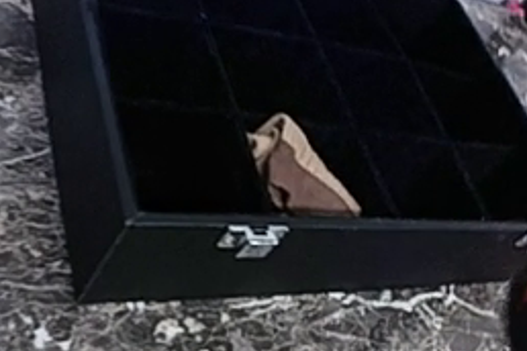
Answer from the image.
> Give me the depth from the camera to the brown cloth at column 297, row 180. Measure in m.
0.384 metres.
